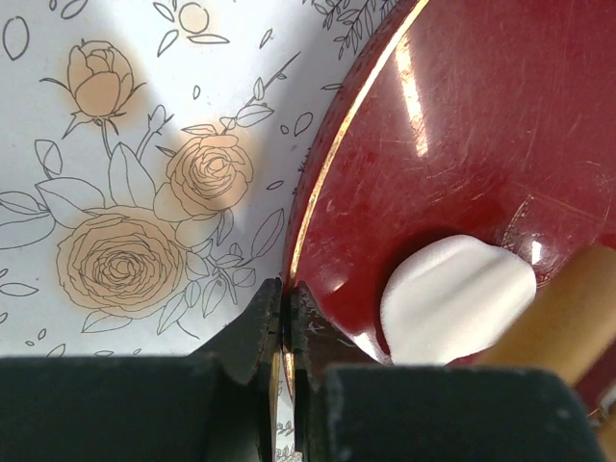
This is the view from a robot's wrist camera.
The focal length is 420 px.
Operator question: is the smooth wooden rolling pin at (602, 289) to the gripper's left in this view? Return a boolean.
False
